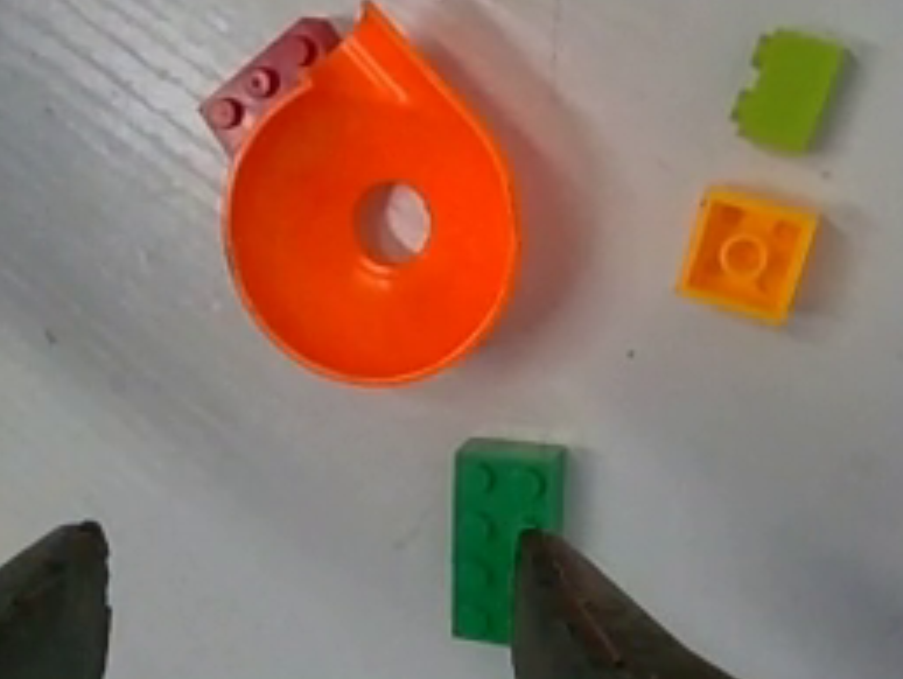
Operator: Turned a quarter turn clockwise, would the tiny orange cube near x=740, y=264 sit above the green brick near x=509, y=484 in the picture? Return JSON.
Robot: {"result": "no"}
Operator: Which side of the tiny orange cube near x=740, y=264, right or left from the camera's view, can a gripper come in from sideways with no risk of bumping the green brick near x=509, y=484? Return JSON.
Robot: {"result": "right"}
